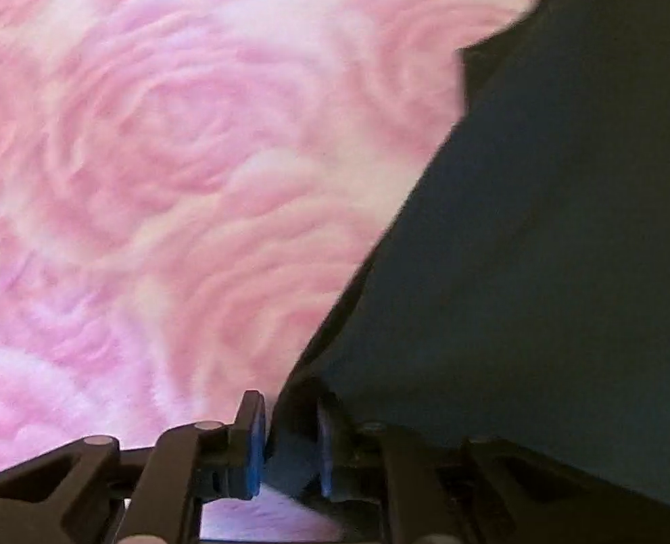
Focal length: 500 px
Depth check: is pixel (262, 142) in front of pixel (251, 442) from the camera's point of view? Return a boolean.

false

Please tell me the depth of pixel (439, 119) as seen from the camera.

193 mm

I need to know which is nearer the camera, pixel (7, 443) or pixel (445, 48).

pixel (7, 443)

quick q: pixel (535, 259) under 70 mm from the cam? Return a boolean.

false

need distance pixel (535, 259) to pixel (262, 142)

113 mm

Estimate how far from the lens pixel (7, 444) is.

160 mm

